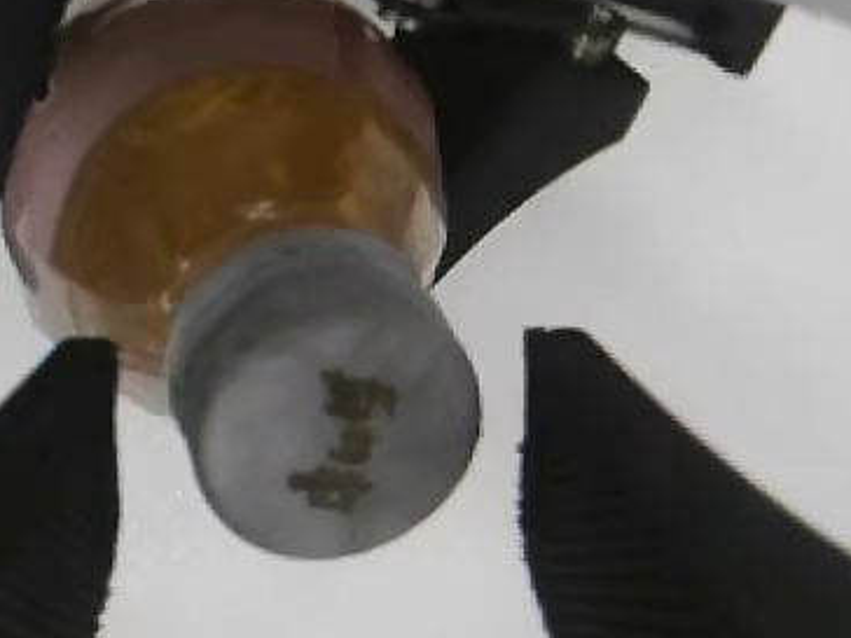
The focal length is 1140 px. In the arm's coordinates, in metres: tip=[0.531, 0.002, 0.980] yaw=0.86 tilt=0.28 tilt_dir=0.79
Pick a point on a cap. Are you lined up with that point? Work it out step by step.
Cap: at (323, 419)
Spot straight below the gripper: (328, 426)
Offset right in the picture ≈ -0.005 m
Offset up in the picture ≈ 0.010 m
Picture right, in the arm's axes = (cos(yaw), sin(yaw)) = (cos(0.86), sin(0.86)) = (0.652, 0.758)
Picture up, in the arm's axes = (-sin(yaw), cos(yaw)) = (-0.758, 0.652)
Move = offset right * picture right + offset up * picture up = -0.005 * (0.652, 0.758) + 0.010 * (-0.758, 0.652) = (-0.011, 0.003) m
New position = tip + move = (0.531, 0.002) + (-0.011, 0.003) = (0.520, 0.005) m
Distance to move = sqrt((-0.011)^2 + 0.003^2) = 0.011 m
Lined up (within 0.02 m)? 0.011 < 0.02, so yes
